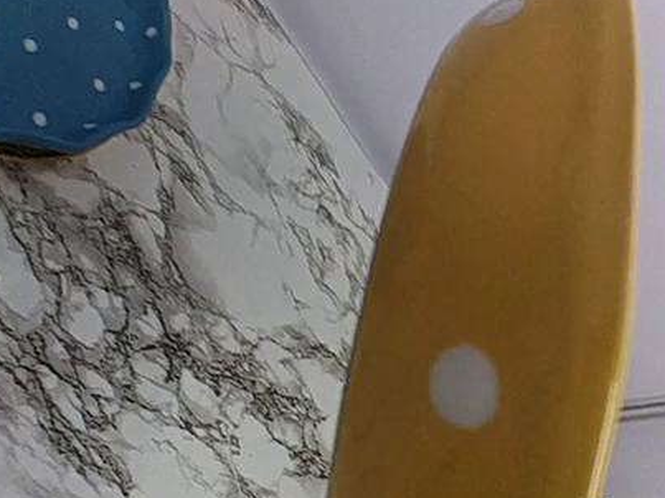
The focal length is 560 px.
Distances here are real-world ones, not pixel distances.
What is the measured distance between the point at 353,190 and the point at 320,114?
0.270 feet

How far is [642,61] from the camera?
1.472 ft

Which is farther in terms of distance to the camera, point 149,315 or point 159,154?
point 159,154

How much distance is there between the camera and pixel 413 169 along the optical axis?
0.064m

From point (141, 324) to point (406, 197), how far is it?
0.276 m

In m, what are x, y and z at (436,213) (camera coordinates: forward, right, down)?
(0.059, 0.011, -0.004)

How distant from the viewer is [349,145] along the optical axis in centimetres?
55.7

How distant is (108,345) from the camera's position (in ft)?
0.934

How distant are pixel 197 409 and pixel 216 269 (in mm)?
95

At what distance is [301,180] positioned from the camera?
0.475 m

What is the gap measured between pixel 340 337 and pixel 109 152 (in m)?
0.255

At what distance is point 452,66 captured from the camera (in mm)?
67

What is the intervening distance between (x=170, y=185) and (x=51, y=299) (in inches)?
4.52

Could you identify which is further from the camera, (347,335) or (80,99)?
(347,335)

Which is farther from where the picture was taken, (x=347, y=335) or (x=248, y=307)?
(x=347, y=335)

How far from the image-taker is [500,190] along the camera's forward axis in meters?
0.055

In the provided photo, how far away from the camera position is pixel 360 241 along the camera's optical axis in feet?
1.780

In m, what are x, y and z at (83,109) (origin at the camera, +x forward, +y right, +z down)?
(0.261, -0.128, -0.072)

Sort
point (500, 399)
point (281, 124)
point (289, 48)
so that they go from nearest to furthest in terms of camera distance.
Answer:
point (500, 399)
point (281, 124)
point (289, 48)

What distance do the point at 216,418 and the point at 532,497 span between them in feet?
1.045

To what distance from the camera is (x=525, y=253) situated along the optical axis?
0.052 metres

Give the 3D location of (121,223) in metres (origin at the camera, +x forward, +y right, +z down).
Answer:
(0.310, -0.123, -0.016)

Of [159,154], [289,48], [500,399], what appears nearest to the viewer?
[500,399]
